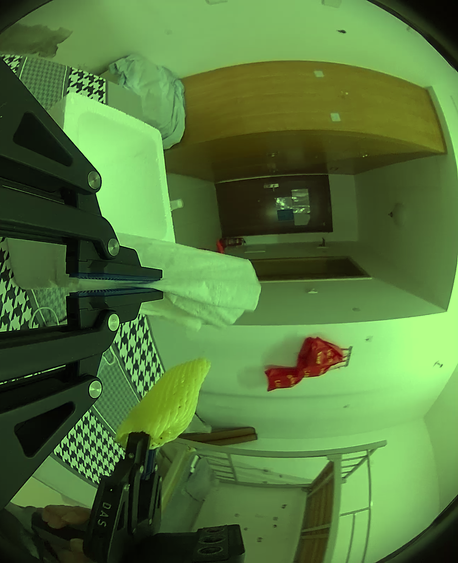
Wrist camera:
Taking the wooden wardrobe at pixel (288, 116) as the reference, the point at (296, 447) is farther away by 0.80 meters.
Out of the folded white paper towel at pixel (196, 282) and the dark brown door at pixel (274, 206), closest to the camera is the folded white paper towel.
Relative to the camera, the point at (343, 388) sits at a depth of 1.46 meters.
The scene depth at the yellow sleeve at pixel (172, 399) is 0.16 meters.
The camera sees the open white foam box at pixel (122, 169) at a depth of 0.27 meters.
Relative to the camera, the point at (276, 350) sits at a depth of 1.49 meters.
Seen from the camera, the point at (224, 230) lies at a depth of 3.96 meters.
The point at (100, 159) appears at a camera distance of 0.25 meters.
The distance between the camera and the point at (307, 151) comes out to 1.56 meters.
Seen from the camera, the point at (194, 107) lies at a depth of 1.11 meters.
